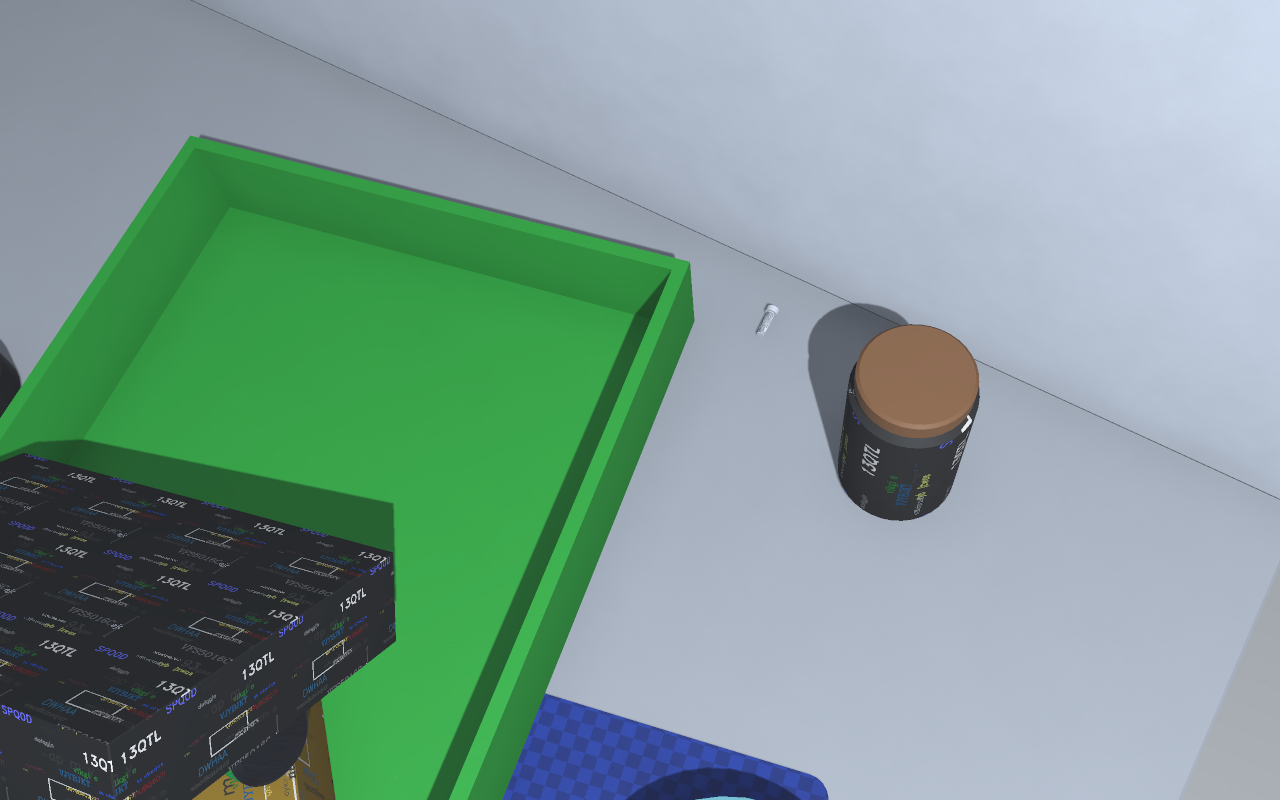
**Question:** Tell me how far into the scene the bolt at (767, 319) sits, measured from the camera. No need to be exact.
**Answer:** 90cm.

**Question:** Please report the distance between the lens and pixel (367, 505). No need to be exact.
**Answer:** 86cm.

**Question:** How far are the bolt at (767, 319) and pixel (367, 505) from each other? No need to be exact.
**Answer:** 31cm.

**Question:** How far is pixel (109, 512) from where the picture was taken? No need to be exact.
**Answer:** 73cm.

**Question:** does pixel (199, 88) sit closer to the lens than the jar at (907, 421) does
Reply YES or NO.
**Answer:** NO.

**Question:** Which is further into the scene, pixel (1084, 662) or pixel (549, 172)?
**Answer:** Pixel (549, 172).

